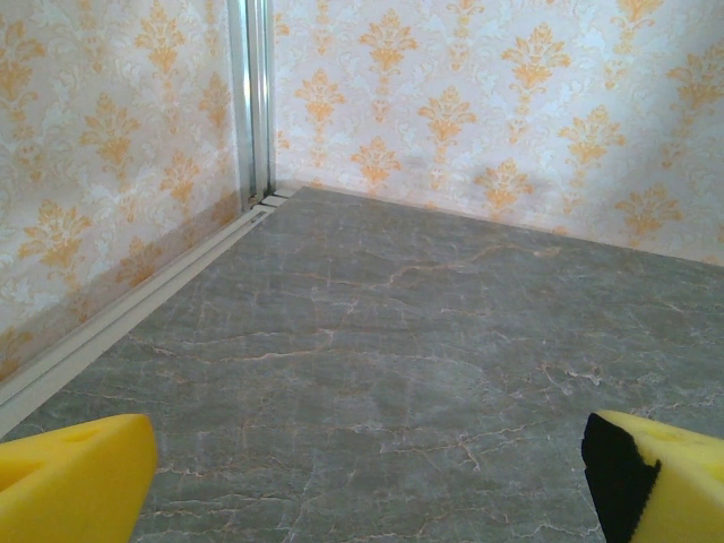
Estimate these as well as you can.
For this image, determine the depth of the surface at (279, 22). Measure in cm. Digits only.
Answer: 47.4
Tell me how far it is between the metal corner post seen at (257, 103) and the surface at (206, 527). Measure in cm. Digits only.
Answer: 43.6
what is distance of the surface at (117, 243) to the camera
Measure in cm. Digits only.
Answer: 38.5
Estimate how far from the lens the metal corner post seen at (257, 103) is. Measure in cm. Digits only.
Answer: 50.2
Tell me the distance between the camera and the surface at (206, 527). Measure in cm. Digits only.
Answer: 19.0
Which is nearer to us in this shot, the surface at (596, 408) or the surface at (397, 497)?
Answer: surface at (397, 497)
